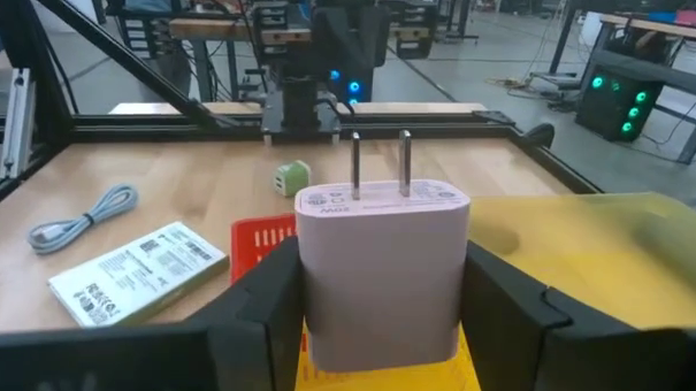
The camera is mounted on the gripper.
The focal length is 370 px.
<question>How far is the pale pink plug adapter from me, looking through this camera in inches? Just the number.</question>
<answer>3.4</answer>
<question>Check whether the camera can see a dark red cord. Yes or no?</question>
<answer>no</answer>
